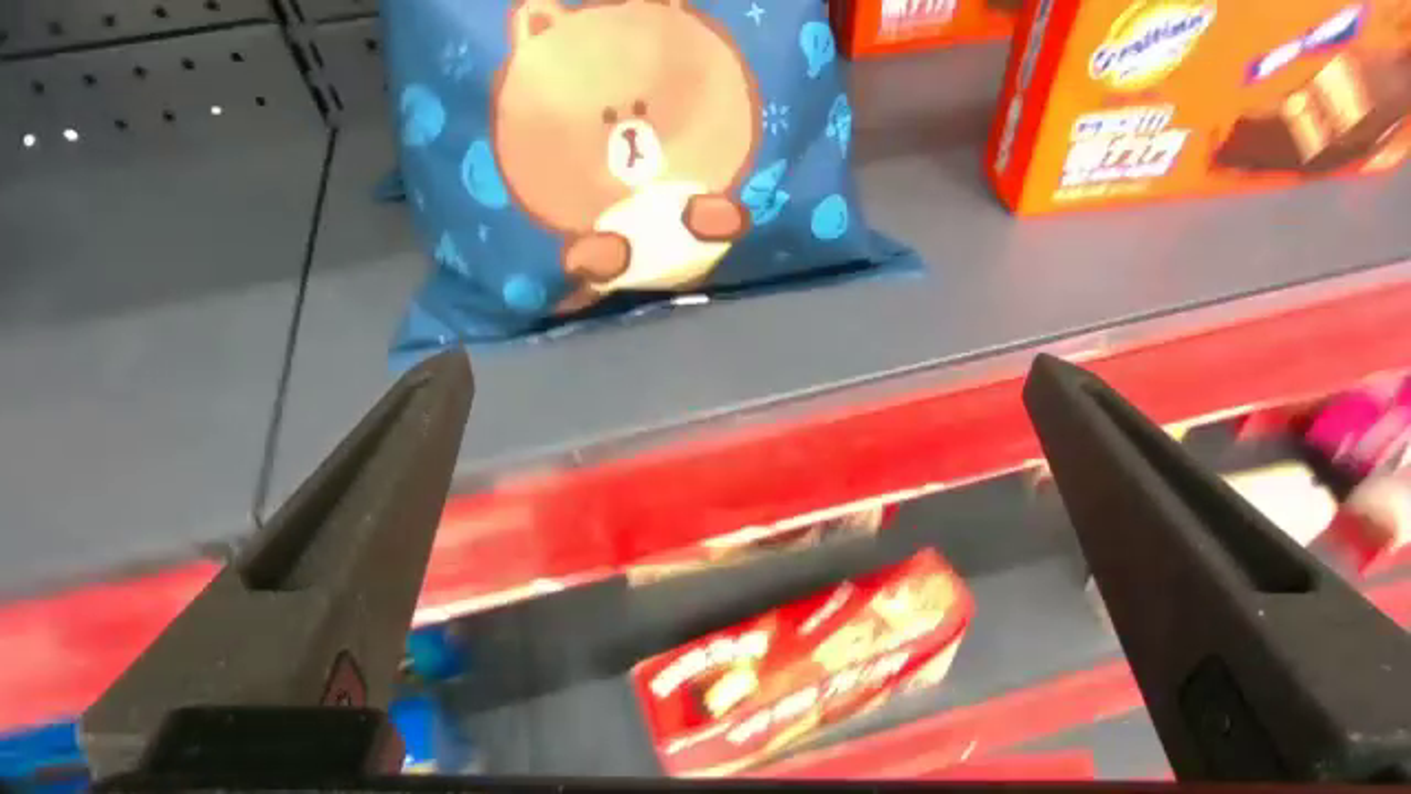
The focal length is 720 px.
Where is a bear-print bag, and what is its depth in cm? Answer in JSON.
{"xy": [625, 129], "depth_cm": 23.3}
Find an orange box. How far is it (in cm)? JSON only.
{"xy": [1178, 98], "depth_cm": 28.3}
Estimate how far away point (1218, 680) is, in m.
0.08
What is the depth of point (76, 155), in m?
0.42
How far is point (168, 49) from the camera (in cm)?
39.5
